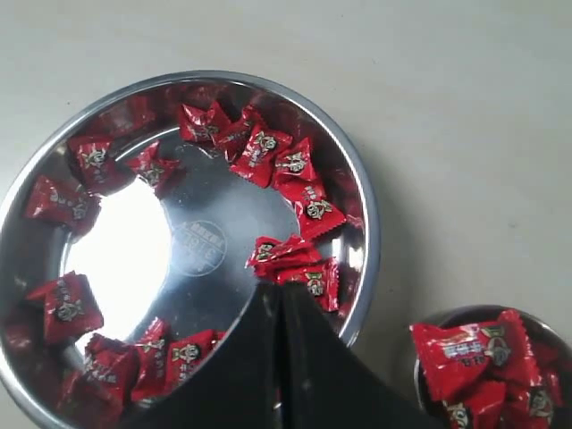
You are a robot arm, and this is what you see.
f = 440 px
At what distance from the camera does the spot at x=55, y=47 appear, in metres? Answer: Roughly 0.377 metres.
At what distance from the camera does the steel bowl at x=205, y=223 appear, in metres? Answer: Roughly 0.297 metres.
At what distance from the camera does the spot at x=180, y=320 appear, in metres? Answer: Roughly 0.272 metres.
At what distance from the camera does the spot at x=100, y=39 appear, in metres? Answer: Roughly 0.375 metres.
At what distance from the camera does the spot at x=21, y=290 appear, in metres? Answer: Roughly 0.271 metres.
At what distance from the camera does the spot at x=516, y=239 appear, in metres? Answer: Roughly 0.273 metres.
